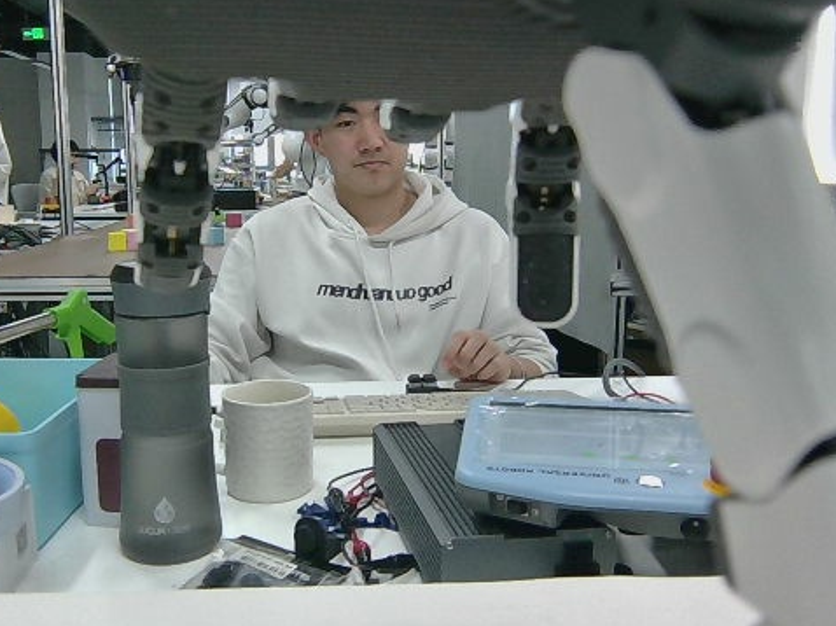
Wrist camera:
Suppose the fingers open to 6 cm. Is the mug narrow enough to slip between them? No.
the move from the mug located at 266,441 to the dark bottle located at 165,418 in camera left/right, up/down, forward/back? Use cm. Left 6.6 cm, up 3.8 cm, back 11.2 cm.
